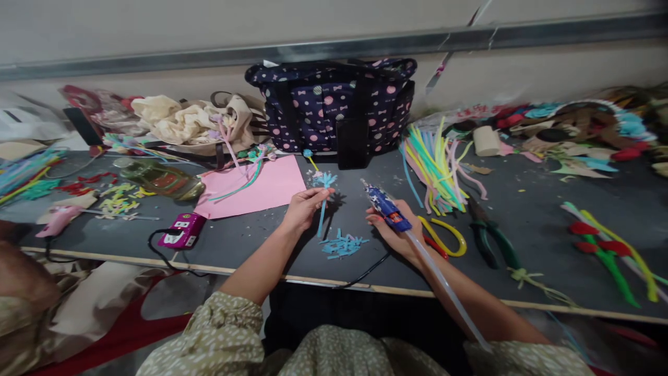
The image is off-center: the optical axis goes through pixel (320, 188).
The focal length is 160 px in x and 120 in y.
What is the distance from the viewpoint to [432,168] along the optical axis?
0.403 metres

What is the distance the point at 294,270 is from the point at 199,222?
276 millimetres

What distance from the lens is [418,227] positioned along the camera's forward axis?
25.1 centimetres

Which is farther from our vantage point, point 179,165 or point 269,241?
point 179,165

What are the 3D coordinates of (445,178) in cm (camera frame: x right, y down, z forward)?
(28.7, -3.0, 37.9)

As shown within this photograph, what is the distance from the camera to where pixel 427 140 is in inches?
18.87

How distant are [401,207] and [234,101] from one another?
21.02 inches

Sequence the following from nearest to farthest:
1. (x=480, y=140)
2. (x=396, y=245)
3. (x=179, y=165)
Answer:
(x=396, y=245)
(x=480, y=140)
(x=179, y=165)

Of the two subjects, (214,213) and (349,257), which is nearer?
(349,257)

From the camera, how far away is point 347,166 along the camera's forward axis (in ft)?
1.486

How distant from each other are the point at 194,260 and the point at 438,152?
2.227 ft

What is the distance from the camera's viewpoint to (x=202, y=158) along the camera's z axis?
1.833 feet

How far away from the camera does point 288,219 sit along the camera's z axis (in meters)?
0.313

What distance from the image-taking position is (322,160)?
1.622 feet

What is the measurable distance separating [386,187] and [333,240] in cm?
21.8

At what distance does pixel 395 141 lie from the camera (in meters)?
0.491

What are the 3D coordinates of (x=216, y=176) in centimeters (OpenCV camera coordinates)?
(-31.9, -4.9, 50.6)

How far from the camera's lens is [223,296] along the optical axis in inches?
10.75

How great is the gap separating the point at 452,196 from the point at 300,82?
441 mm

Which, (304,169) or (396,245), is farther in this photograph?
(304,169)

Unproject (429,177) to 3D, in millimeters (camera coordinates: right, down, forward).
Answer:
(263, -34, 398)

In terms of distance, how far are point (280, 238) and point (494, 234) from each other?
1.385 feet

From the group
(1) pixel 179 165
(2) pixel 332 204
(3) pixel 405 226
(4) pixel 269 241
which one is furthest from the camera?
(1) pixel 179 165
